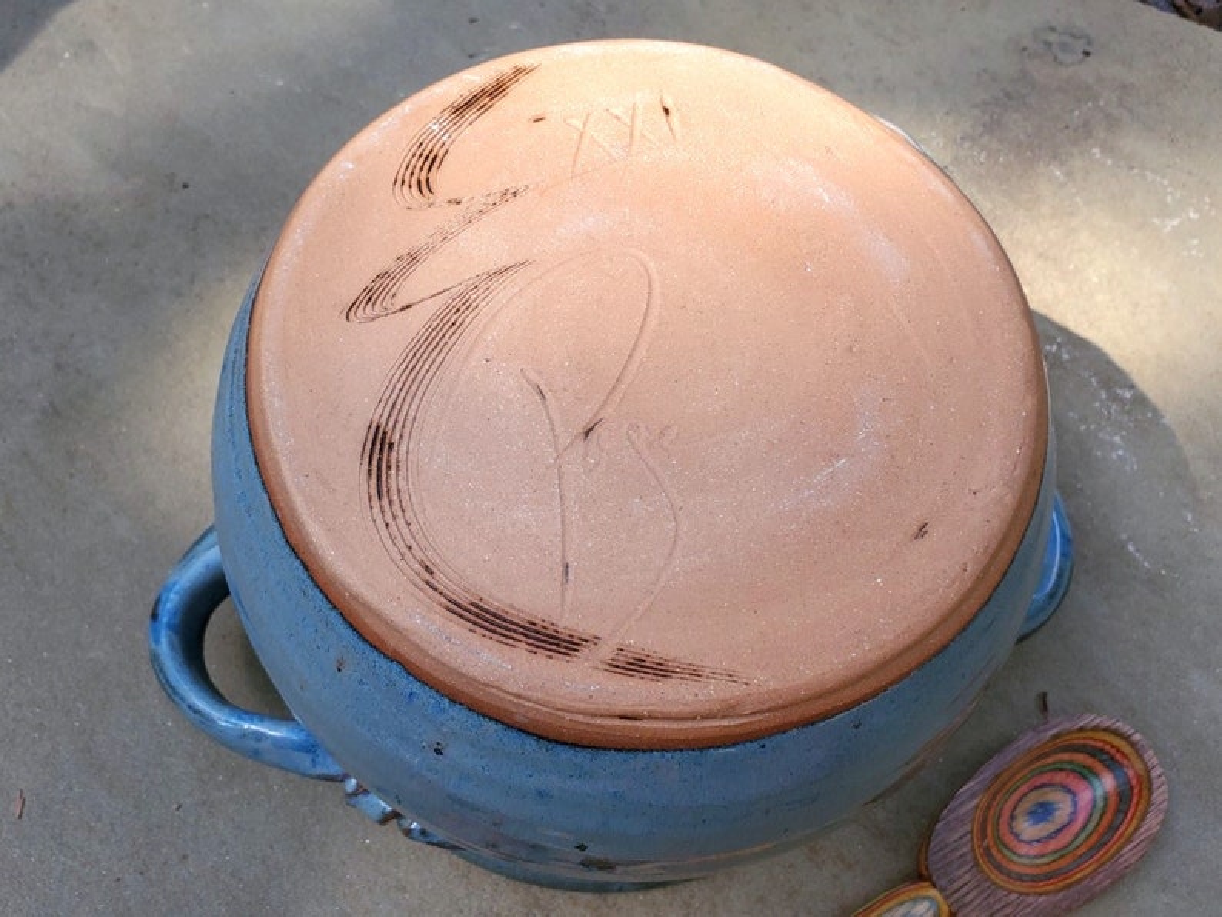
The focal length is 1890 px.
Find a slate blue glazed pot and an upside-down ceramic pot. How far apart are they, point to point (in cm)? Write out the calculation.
Slate blue glazed pot: pixel (527, 770), depth ~ 48.8 cm
Upside-down ceramic pot: pixel (619, 466), depth ~ 49.0 cm
Offset across the image ~ 8.2 cm
Depth offset = 49.0 - 48.8 = 0.2 cm
Straight-line distance = sqrt(offset across the image**2 + depth offset**2) = sqrt(8.2**2 + 0.2**2) = 8.2 cm
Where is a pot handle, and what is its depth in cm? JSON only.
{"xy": [199, 686], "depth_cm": 59.7}
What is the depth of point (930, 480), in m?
0.499
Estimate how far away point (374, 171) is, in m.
0.552
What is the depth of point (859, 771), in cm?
50.3
